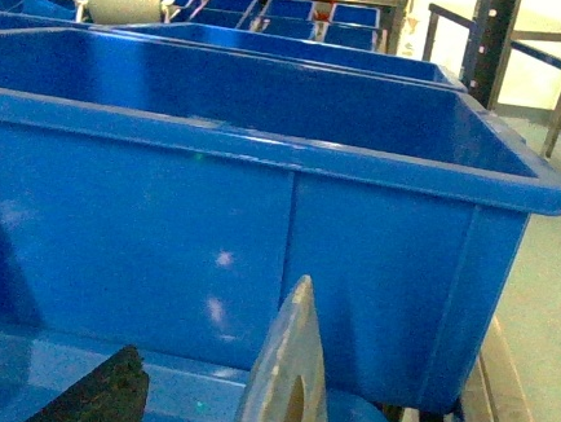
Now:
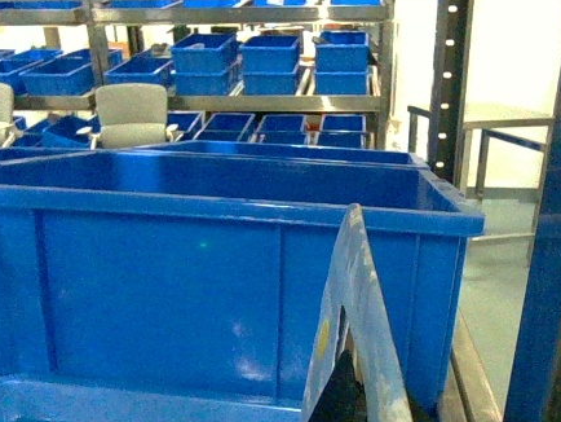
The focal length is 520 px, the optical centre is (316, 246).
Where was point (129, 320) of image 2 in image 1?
[91, 265]
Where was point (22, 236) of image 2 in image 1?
out of view
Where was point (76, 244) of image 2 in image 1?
[20, 163]
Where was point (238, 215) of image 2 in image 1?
[237, 153]
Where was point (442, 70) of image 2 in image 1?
out of view
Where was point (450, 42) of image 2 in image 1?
out of view
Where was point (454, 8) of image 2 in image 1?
out of view
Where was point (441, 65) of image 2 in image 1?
out of view
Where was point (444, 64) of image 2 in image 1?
out of view
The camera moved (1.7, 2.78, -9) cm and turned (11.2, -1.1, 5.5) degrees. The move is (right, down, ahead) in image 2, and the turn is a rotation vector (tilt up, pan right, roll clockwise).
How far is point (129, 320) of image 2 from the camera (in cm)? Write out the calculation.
Match in image 1: (91, 265)
Lens distortion: small
Corrected for the turn = (91, 265) rotated by (-11.2, 1.1, -5.5) degrees = (104, 390)
Disparity in y = 390 - 320 = 70 px
Pixels from centre = 390 - 246 = 144 px
Depth = (focal length * move down - pixels from centre * move ahead) / disparity = (520 * 2.78 - 144 * (-9)) / 70 = (1445.6 - (-1296)) / 70 = 2741.6 / 70 = 39.2 cm
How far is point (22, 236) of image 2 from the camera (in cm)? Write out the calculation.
Match in image 1: out of view, so can't triangulate
Depth ≈ 38.3 cm
